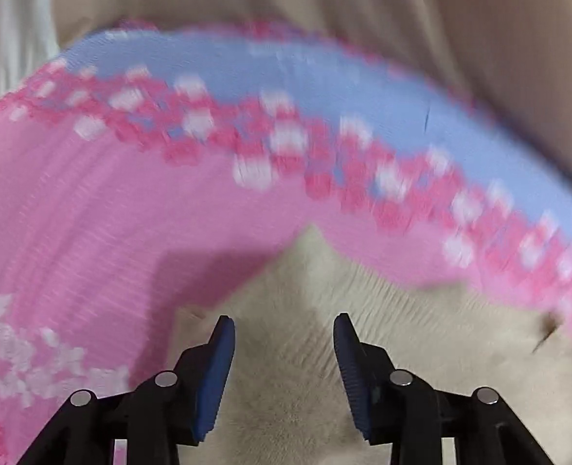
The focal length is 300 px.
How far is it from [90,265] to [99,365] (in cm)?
7.8

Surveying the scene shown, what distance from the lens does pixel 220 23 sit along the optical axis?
1.516 feet

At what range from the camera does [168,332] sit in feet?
0.604

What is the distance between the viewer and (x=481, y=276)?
24.8 centimetres

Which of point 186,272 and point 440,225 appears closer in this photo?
point 186,272

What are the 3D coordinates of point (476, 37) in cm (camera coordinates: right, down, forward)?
(30.1, -31.3, 32.4)

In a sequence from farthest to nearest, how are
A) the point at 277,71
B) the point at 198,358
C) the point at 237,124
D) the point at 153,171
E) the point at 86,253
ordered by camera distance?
the point at 277,71, the point at 237,124, the point at 153,171, the point at 86,253, the point at 198,358

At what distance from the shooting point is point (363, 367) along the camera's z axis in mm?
83

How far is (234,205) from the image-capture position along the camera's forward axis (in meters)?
0.247

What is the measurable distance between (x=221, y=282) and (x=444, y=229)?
219mm

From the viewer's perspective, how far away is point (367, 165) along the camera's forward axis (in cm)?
29.8

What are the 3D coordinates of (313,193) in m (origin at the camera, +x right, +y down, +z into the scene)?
(0.025, -0.035, 0.267)

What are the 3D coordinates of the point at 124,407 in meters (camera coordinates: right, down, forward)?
(-0.047, 0.050, 0.066)

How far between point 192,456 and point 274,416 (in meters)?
0.060

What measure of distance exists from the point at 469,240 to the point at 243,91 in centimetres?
30.8

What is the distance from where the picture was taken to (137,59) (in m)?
0.353

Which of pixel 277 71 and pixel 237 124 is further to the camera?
pixel 277 71

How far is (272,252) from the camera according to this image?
0.230 m

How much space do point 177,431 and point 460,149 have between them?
418 mm

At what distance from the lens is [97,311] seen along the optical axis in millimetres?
180

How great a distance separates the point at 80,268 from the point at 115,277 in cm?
3.5

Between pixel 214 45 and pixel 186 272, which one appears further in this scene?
pixel 214 45

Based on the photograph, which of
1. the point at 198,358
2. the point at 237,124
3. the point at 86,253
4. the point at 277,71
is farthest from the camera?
the point at 277,71
